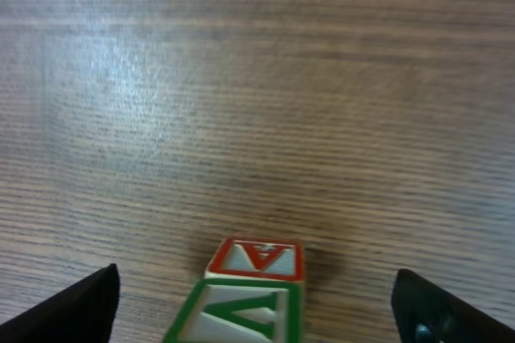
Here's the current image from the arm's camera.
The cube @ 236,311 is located 1.3 centimeters from the end effector's fingertips.
